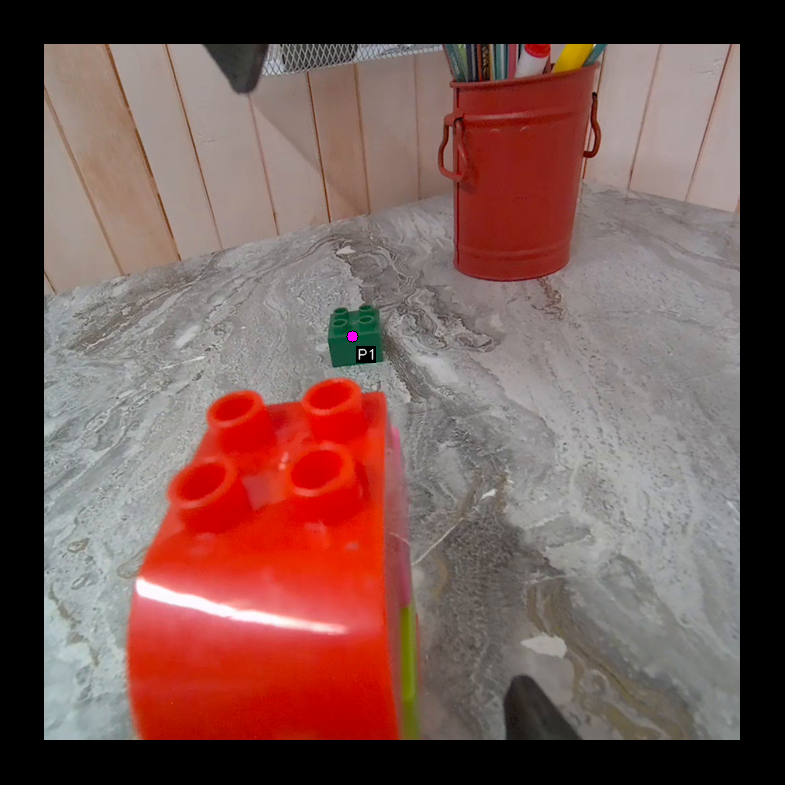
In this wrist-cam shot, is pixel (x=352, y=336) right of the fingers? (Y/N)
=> N
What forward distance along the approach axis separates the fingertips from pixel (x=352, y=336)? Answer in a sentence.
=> Along the gripper's pointing direction, pixel (x=352, y=336) lies ahead of the fingertips by 21.2 cm.
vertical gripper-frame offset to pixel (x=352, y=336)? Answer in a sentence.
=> The end-effector-frame vertical offset from the gripper line to pixel (x=352, y=336) comes out to 1.9 cm up.
